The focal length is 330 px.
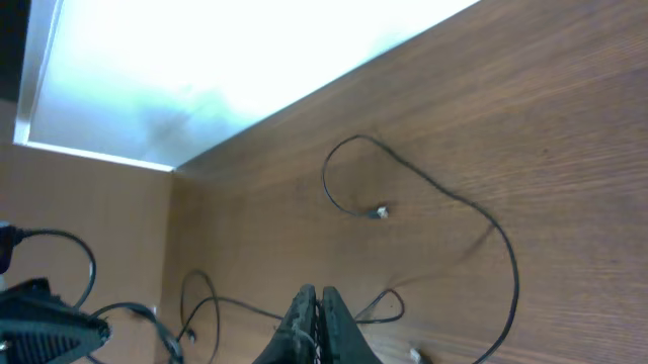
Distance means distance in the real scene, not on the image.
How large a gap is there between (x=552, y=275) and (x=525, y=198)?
74 mm

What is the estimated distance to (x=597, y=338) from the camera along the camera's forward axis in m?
0.269

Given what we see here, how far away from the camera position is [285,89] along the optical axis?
59.8 cm

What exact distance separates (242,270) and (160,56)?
1.369 ft

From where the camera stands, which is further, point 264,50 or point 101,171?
point 101,171

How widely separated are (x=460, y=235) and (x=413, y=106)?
17.9 cm

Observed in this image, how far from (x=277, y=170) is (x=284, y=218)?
0.099 metres

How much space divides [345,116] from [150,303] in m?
0.805

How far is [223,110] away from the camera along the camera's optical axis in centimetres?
67.7

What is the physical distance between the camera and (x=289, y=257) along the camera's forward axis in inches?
22.42

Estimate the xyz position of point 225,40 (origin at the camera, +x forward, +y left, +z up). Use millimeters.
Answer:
(468, 137, 201)

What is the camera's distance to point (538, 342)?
296 millimetres

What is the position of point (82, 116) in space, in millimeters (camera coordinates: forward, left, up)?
(696, 510, 138)

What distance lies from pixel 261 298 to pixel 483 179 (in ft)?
1.434

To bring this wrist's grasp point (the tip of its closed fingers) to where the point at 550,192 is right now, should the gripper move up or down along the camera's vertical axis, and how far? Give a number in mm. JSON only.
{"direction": "up", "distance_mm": 24}

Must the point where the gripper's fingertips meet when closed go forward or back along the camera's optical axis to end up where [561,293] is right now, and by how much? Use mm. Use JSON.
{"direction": "forward", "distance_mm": 196}

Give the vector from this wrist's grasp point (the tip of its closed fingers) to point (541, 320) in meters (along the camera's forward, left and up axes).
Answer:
(0.203, -0.201, -0.092)

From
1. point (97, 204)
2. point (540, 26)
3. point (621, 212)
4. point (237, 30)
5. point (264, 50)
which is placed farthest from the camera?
point (97, 204)

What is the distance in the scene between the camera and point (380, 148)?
0.466m

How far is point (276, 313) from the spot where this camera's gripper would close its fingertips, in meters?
0.515

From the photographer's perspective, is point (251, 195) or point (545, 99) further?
point (251, 195)

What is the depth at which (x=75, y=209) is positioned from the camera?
859mm

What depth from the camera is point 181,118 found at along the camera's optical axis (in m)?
0.713

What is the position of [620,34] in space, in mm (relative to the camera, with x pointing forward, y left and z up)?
(293, -268, 132)

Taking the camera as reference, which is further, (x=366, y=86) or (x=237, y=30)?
(x=366, y=86)

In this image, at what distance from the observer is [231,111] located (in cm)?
68.2

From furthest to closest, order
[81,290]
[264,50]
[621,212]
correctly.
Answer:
[81,290] > [264,50] > [621,212]
